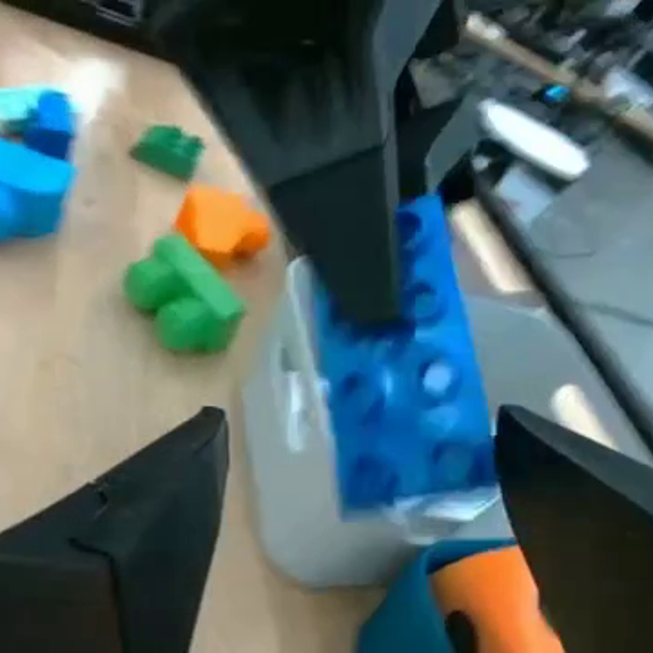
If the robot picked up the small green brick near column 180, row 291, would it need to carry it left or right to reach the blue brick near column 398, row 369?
right
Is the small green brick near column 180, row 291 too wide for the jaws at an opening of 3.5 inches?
no
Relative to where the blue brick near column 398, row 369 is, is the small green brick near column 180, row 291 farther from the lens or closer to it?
farther
